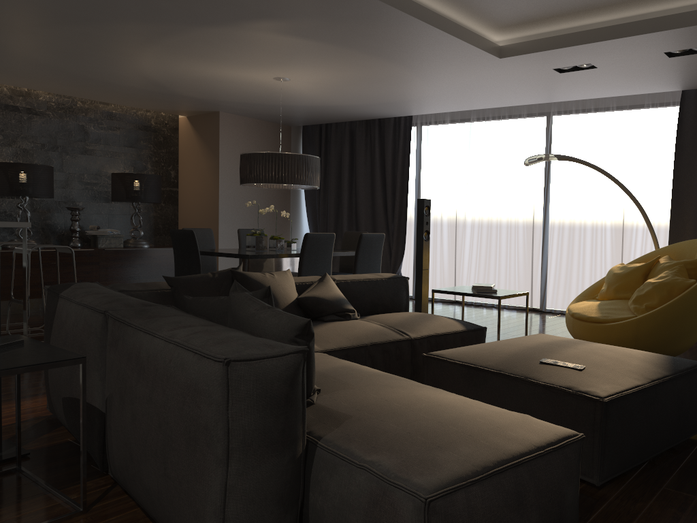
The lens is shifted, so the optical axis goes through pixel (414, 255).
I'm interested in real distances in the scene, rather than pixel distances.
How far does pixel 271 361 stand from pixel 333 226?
7286 mm

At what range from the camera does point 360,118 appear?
8248mm

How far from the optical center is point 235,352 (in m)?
1.67

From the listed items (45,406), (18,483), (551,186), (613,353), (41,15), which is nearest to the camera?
(18,483)

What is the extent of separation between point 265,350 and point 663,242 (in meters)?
6.00

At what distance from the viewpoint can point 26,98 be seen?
6989 mm

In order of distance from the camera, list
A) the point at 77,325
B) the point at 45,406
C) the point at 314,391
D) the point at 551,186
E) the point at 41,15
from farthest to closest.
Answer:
the point at 551,186 → the point at 41,15 → the point at 45,406 → the point at 77,325 → the point at 314,391

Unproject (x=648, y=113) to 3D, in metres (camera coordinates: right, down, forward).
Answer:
(2.64, -1.60, 6.75)

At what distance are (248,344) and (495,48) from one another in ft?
13.4

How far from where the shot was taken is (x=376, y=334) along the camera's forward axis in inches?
137

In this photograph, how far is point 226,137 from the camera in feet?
26.4

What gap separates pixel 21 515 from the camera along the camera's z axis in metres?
2.10

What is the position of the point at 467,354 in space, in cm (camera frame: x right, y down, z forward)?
(27, 50, 304)

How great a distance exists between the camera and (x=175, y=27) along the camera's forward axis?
4.53 metres

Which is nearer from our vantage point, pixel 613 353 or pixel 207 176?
pixel 613 353

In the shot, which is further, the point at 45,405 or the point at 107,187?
the point at 107,187

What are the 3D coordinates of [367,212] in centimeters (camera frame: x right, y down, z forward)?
(-68, -62, 871)

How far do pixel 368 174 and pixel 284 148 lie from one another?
1.38 meters

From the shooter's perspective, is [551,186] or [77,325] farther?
[551,186]

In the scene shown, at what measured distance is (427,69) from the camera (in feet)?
18.2

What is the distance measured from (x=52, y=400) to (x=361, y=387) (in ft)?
5.47

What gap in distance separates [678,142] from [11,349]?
6106mm

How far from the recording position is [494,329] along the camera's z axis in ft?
20.3
